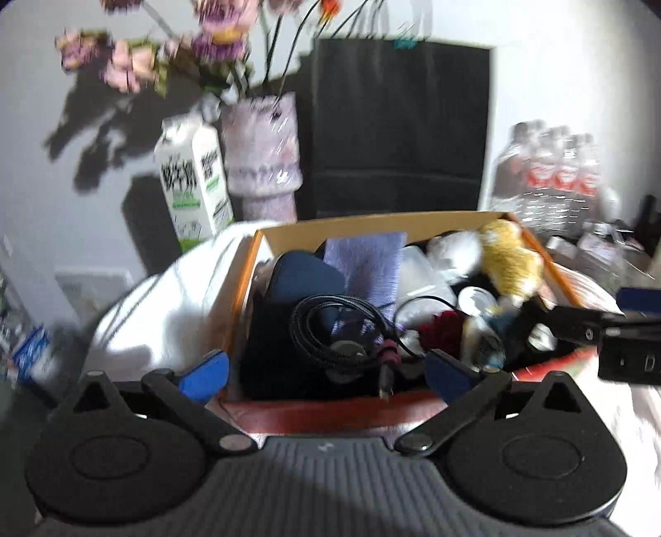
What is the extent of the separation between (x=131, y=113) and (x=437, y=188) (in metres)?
0.62

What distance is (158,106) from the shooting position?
1.575 feet

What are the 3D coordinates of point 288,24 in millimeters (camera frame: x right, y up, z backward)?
(-64, 413, -379)

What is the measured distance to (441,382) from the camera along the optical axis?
0.12 m

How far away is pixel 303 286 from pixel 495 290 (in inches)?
8.07

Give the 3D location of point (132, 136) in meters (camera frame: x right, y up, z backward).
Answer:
(-0.421, 0.302, -0.518)

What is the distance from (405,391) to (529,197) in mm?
520

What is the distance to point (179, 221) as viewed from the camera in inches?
17.07

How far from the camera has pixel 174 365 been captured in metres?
0.27

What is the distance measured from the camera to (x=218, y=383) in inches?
4.86

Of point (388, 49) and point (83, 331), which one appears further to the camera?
point (83, 331)

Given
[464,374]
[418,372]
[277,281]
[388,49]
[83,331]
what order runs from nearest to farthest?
1. [464,374]
2. [418,372]
3. [277,281]
4. [388,49]
5. [83,331]

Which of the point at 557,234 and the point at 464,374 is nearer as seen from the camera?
the point at 464,374

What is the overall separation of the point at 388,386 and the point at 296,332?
8.1 cm

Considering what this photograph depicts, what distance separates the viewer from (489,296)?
0.985 ft

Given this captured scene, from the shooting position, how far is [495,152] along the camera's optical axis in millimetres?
477

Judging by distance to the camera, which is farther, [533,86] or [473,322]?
[533,86]

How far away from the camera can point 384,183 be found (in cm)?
43.4

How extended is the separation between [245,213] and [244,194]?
5.0 centimetres

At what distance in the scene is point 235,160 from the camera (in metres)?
0.42

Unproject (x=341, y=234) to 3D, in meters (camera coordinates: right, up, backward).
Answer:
(0.017, 0.050, -0.374)

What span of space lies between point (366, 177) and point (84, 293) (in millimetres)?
993

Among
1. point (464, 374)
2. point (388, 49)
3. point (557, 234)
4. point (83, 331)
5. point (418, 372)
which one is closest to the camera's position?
point (464, 374)
